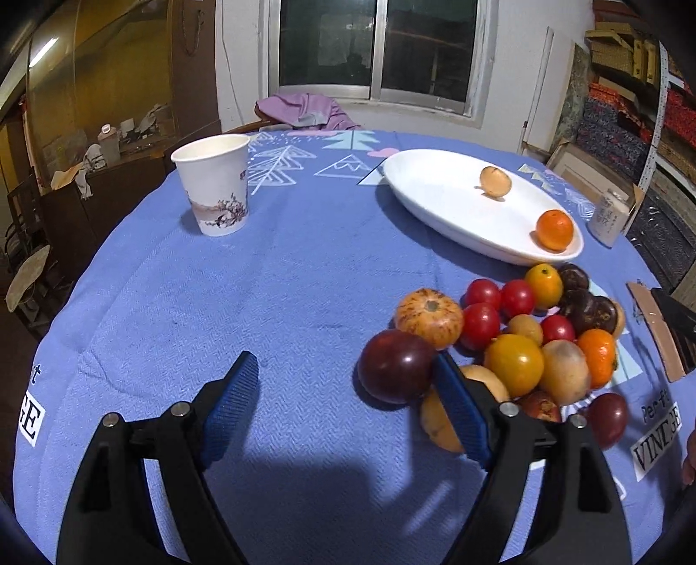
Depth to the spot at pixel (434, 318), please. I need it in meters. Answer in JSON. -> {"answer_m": 0.140}
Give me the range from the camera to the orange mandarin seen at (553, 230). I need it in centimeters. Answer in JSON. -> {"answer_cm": 21.0}
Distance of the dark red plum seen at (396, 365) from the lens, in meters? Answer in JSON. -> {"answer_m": 0.114}
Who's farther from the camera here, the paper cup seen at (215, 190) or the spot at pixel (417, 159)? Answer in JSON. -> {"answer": "spot at pixel (417, 159)"}
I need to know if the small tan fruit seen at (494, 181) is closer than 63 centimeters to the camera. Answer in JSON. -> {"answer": true}
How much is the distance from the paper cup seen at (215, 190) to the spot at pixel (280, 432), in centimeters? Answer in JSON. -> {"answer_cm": 18.7}
